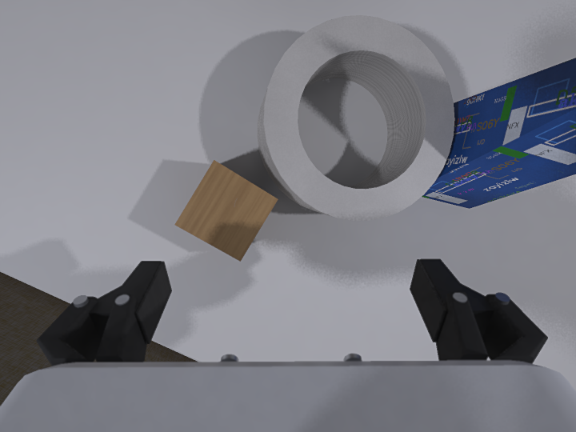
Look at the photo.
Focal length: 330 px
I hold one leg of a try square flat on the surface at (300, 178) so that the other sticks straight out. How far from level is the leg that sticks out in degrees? ~90°
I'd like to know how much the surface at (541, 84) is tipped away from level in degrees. ~90°
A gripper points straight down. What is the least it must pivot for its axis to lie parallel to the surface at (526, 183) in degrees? ~18°
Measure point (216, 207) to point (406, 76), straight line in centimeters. ~13 cm
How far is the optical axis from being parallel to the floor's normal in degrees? ~11°
